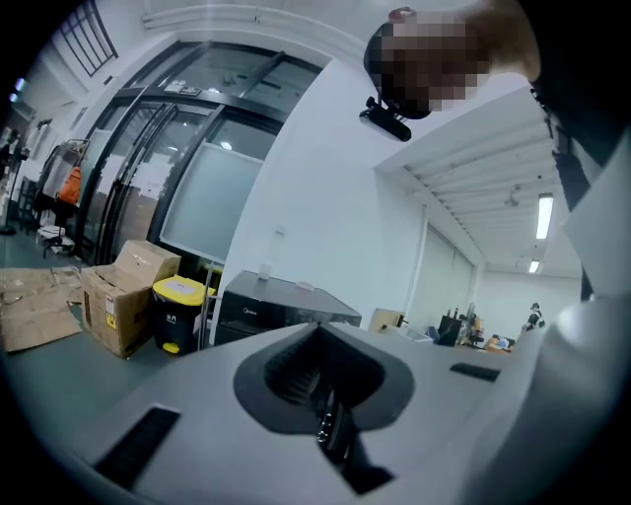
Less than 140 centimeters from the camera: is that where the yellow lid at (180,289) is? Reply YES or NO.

YES.

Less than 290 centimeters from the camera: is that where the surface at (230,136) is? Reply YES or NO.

YES.

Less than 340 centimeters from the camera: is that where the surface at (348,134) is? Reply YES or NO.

YES.

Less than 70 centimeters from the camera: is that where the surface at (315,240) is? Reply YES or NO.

NO.

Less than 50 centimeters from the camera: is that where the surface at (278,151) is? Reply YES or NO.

NO.

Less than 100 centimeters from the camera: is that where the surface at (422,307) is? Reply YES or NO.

NO.

